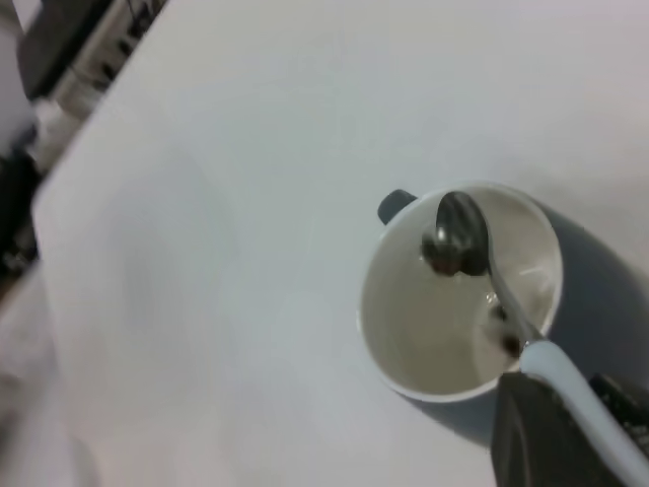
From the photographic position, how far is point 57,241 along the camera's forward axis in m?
0.691

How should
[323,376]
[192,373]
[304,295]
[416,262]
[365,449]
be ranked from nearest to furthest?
[416,262] → [365,449] → [323,376] → [304,295] → [192,373]

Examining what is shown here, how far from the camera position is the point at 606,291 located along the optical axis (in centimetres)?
26.4

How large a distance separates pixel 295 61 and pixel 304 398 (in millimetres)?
277

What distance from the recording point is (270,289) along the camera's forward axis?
1.361 ft

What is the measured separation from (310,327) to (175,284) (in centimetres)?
16.3

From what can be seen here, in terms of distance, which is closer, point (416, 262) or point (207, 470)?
point (416, 262)

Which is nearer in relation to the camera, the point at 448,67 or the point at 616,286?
the point at 616,286

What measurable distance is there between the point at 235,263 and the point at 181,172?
0.149m

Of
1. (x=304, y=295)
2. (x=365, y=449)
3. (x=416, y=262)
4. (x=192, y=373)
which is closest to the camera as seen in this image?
(x=416, y=262)

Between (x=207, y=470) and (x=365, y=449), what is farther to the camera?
(x=207, y=470)

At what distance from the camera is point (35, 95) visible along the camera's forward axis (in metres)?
1.196

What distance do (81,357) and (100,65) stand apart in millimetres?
829

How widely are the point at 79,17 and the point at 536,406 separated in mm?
1261

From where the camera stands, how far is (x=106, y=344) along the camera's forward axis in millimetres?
529

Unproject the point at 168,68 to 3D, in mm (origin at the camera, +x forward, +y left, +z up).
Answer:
(664, 161, 194)

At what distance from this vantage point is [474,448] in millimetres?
278

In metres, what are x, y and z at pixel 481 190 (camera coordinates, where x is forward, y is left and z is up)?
(0.218, -0.057, 0.021)

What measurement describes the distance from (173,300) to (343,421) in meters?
0.208

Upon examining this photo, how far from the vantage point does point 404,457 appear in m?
0.300

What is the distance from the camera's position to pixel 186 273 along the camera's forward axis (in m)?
0.492

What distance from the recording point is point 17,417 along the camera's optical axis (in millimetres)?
1263

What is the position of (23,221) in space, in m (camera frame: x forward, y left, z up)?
(2.333, 1.106, 0.104)
